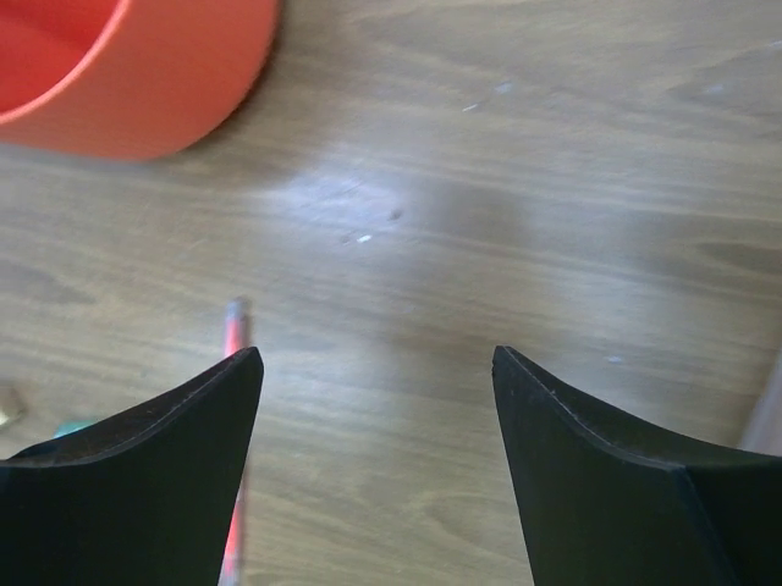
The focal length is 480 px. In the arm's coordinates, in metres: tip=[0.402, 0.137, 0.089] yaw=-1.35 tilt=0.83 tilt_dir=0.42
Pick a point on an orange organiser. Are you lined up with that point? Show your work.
Orange organiser: at (128, 79)
Spot straight below the gripper: (415, 328)
Gap right in the picture ~ -0.074 m
Gap up in the picture ~ 0.086 m
Picture right, in the arm's axes = (cos(yaw), sin(yaw)) = (cos(-1.35), sin(-1.35)) = (0.219, -0.976)
Picture up, in the arm's axes = (-sin(yaw), cos(yaw)) = (0.976, 0.219)
Move = gap right * picture right + gap up * picture up = -0.074 * (0.219, -0.976) + 0.086 * (0.976, 0.219) = (0.068, 0.091) m
Target = tip + move = (0.402, 0.137) + (0.068, 0.091) = (0.470, 0.228) m
Distance to move = sqrt(0.068**2 + 0.091**2) = 0.114 m
Lined up (within 0.02 m)? 0.114 >= 0.02, so no
